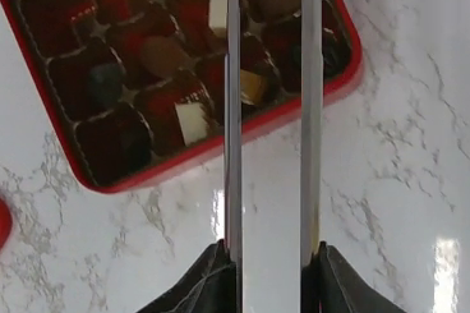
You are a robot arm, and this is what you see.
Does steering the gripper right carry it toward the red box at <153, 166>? No.
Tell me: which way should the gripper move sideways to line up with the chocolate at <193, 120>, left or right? Left.
